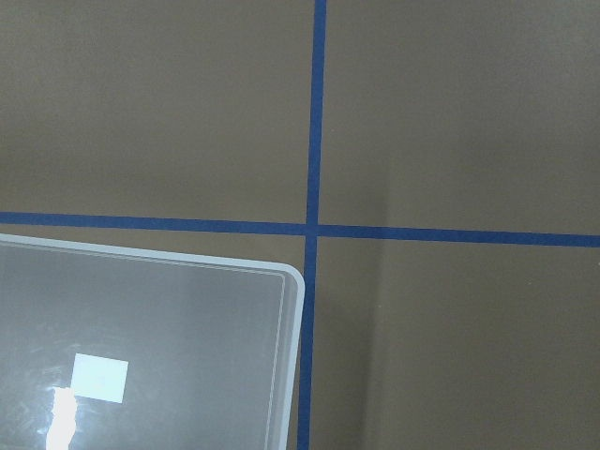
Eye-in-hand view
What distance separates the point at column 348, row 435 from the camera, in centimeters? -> 36.0 centimetres
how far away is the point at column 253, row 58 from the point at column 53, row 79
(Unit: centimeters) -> 17.0 centimetres
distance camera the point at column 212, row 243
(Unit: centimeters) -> 36.4 centimetres
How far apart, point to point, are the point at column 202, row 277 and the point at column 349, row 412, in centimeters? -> 16.5 centimetres
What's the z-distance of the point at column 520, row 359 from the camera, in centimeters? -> 35.9 centimetres
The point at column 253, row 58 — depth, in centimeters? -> 36.5 centimetres
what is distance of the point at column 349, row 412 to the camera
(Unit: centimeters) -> 36.1 centimetres
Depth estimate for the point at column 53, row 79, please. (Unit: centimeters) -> 36.8 centimetres
